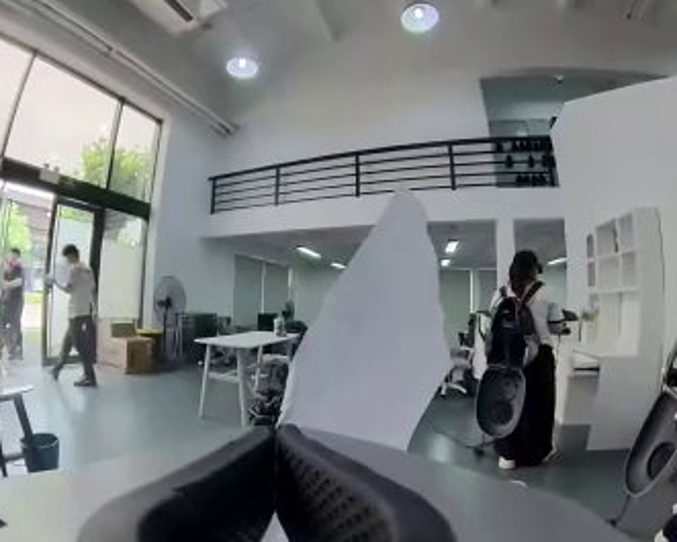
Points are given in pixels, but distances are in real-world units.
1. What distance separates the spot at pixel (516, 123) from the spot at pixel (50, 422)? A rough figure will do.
1012 centimeters
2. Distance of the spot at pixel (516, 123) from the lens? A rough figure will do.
696 centimeters
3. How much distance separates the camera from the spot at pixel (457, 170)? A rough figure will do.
577 centimeters
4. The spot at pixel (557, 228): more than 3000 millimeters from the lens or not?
yep
